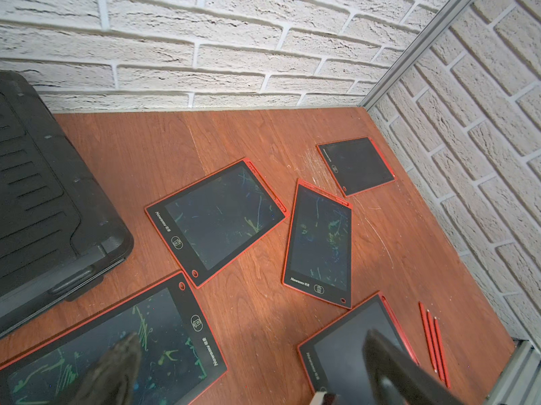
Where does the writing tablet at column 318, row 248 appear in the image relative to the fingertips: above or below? Above
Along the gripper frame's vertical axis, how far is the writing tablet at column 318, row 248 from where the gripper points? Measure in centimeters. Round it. 18 centimeters down
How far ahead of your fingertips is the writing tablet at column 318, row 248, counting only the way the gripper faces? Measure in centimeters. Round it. 30 centimeters
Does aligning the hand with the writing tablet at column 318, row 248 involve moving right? Yes
